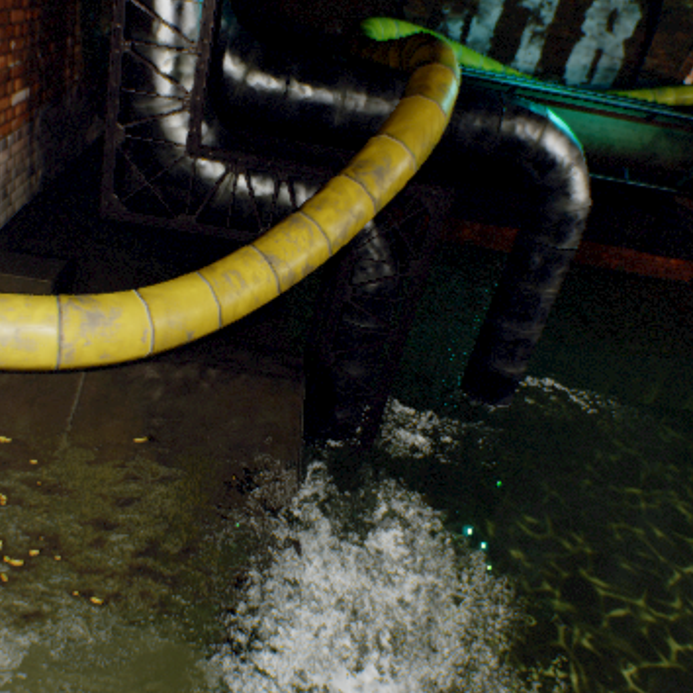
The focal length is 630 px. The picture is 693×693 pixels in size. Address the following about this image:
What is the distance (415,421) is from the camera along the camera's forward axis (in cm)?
1335

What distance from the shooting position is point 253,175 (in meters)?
4.86

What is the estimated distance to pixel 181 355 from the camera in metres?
4.23

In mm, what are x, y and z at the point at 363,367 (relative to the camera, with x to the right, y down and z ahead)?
(118, 167, 5913)

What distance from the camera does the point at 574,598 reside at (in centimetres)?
1123

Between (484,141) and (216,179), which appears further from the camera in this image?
(484,141)

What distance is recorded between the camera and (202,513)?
140 inches

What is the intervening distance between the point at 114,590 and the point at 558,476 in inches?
454

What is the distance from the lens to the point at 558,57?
13012mm

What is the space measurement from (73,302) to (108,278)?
1871 mm

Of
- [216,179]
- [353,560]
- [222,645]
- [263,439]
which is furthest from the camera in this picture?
[353,560]

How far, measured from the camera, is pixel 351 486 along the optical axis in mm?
6511

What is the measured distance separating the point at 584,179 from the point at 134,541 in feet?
17.3

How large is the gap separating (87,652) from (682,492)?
45.0 feet

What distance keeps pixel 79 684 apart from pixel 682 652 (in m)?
10.4

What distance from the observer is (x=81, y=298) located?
11.0 ft

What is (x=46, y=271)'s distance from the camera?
12.7 feet

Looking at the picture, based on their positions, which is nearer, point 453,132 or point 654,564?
point 453,132

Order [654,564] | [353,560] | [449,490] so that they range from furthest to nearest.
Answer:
[654,564]
[353,560]
[449,490]

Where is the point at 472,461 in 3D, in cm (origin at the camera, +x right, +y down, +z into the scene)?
(146, 134, 796)

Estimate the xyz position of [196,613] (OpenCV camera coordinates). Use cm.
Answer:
(-83, 143, 345)

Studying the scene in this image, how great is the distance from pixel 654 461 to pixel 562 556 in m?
3.84

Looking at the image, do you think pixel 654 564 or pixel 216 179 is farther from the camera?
pixel 654 564
